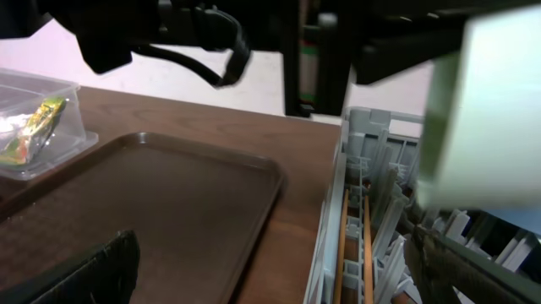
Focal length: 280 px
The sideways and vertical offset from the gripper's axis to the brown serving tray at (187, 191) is 0.113 m to the left and 0.137 m down.
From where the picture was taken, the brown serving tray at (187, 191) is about 0.378 m away.
